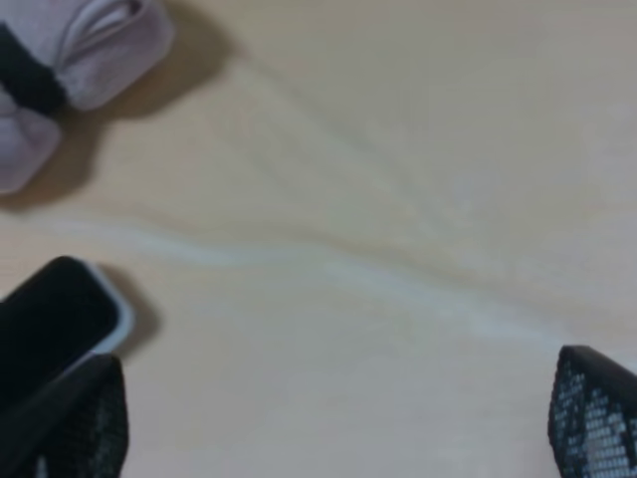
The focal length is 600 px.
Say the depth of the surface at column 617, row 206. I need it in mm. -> Roughly 388 millimetres from the viewpoint.
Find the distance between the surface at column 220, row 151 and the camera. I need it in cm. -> Its depth is about 40.6 centimetres.
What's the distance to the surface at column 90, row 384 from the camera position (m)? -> It's roughly 0.105 metres from the lens.
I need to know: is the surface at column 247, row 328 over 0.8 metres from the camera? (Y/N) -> N
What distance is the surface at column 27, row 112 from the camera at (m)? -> It's roughly 0.367 metres from the lens.
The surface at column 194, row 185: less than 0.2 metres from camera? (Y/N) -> N
